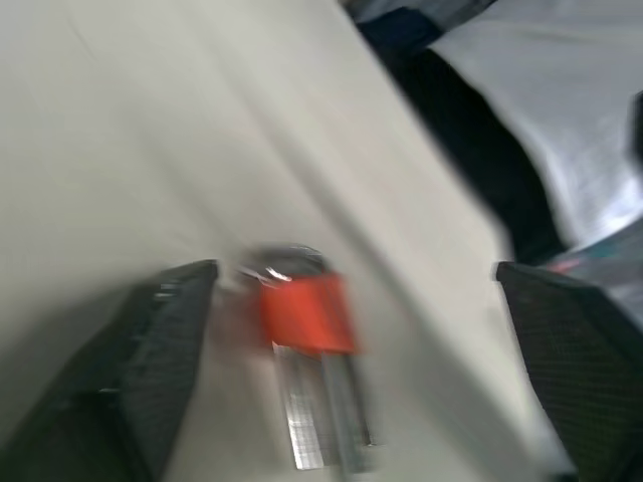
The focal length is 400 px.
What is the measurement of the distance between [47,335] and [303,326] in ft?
0.177

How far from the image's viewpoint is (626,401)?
0.061 metres

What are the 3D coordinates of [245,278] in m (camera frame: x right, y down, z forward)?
(-0.022, 0.011, 0.113)

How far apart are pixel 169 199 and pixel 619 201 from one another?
59.2cm

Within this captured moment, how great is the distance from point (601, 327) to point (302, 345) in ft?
0.205

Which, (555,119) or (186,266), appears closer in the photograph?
(186,266)

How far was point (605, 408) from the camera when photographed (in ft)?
0.211

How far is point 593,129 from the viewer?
49.8 cm

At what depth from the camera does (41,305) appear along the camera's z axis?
0.076 meters

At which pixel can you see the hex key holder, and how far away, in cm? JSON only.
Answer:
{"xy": [306, 314], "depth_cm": 10.1}

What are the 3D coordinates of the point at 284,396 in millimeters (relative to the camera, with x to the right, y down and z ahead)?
(-10, 41, 105)

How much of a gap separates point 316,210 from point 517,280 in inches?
4.00

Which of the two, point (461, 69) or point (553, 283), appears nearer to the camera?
point (553, 283)

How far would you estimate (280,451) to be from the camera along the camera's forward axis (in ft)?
0.326

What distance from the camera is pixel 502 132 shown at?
0.521 m

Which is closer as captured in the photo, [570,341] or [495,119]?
[570,341]

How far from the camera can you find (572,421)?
0.071 metres

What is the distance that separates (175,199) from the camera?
114mm
